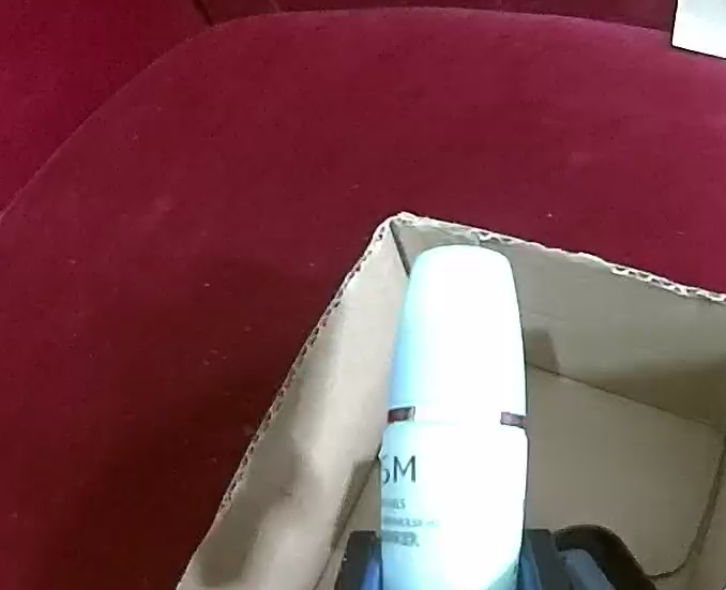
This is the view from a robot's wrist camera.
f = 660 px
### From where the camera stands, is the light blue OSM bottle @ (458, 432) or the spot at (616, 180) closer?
The light blue OSM bottle @ (458, 432)

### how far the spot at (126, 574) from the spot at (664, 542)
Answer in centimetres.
19.3 cm

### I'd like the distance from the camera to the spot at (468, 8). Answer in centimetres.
40.4 cm

